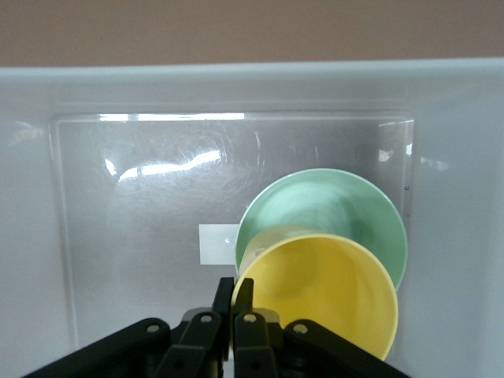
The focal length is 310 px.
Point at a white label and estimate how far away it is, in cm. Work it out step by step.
Pixel: (214, 245)
Endpoints: (218, 224), (218, 264)
Size in the image = 264 - 224 = 40 px
Real size: about 3.5 cm
Distance = focal length * real size / size in the image = 310 * 3.5 / 40 = 27.1 cm
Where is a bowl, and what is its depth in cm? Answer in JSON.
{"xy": [331, 205], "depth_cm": 24.9}
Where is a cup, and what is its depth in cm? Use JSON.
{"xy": [322, 294], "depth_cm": 20.3}
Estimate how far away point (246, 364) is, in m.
0.09
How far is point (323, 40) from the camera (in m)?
0.24
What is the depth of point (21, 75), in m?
0.15
